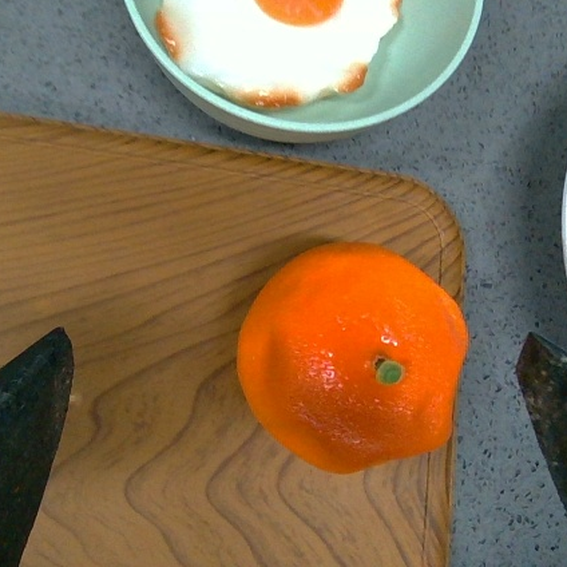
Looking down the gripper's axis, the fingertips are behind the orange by four centimetres.
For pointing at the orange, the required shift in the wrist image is down.
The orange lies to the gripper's right.
